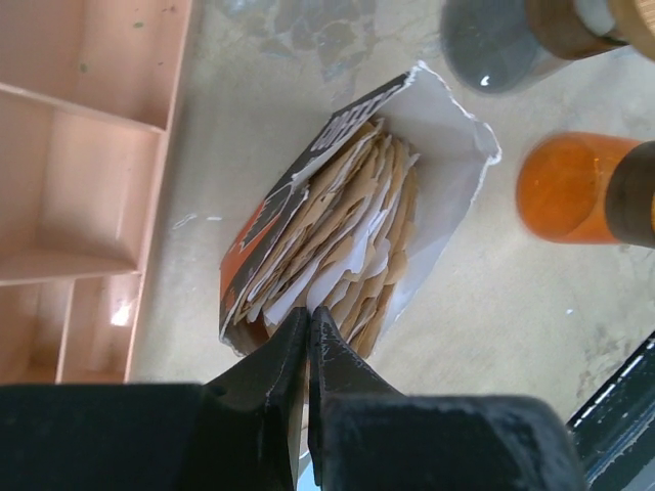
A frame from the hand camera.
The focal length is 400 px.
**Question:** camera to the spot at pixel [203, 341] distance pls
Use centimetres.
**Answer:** 28

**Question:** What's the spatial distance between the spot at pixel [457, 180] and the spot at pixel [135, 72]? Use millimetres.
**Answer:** 201

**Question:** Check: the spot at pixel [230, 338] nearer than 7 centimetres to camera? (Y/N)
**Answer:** N

